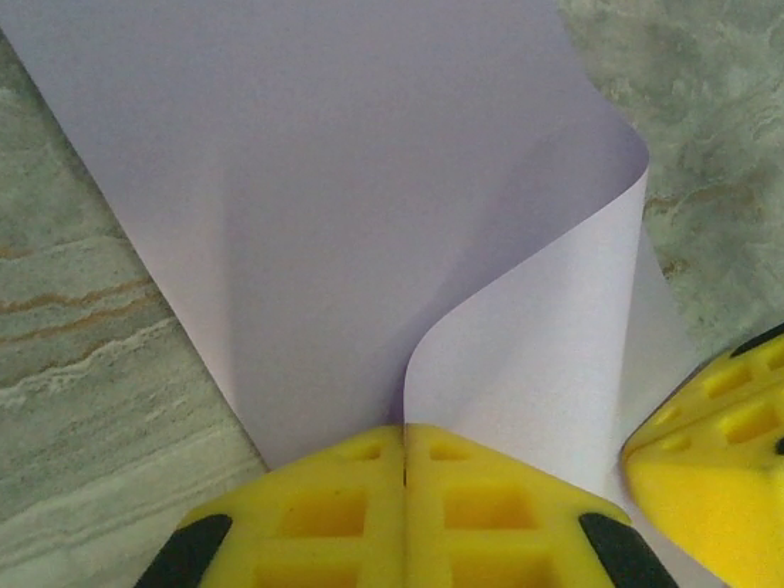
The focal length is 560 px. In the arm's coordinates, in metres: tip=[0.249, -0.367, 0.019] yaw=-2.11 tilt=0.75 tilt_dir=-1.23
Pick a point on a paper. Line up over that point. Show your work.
Paper: at (331, 111)
Spot straight below the gripper: (393, 454)
Gap right in the image ≈ -0.013 m
Gap up in the image ≈ 0.057 m
Image right, in the arm's axes = (cos(yaw), sin(yaw)) = (cos(-2.11), sin(-2.11)) = (-0.513, -0.858)
Image up, in the arm's axes = (-sin(yaw), cos(yaw)) = (0.858, -0.513)
Move = gap right × image right + gap up × image up = -0.013 × (-0.513, -0.858) + 0.057 × (0.858, -0.513) = (0.056, -0.018) m
Goal = tip + move = (0.249, -0.367) + (0.056, -0.018) = (0.305, -0.385) m
Distance to move = √(0.056² + (-0.018)²) = 0.059 m
Lined up before the move (within 0.02 m)? 0.059 ≥ 0.02, so no
